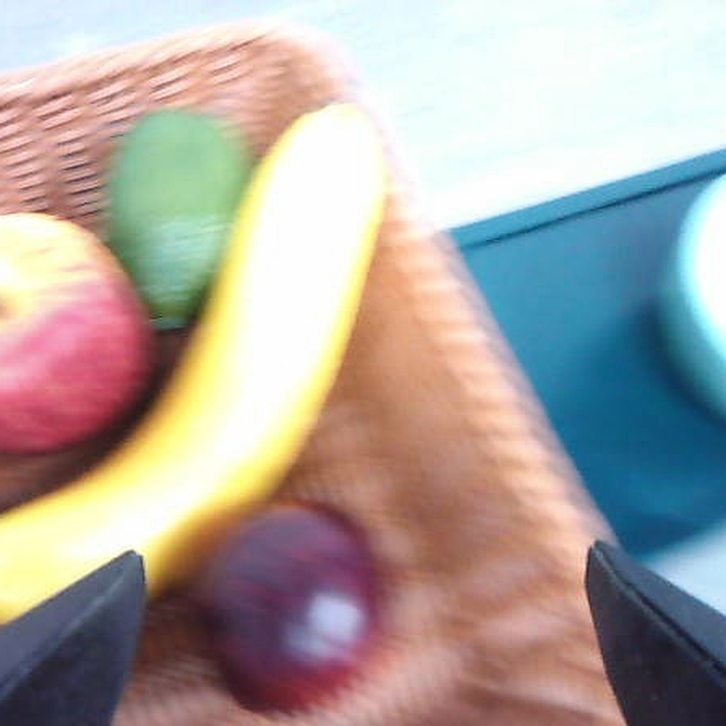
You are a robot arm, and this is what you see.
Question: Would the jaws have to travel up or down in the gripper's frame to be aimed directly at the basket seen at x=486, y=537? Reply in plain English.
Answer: In the gripper frame, the vertical direction toward the basket seen at x=486, y=537 is down.

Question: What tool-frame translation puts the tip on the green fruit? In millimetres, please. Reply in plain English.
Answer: 66 mm to the left, 41 mm up and 148 mm forward in the hand's frame.

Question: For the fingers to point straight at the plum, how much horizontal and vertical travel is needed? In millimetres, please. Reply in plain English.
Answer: Roughly 20 mm to the left and 49 mm down.

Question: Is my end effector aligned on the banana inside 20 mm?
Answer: no

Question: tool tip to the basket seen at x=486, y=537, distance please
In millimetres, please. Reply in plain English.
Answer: It's 118 mm.

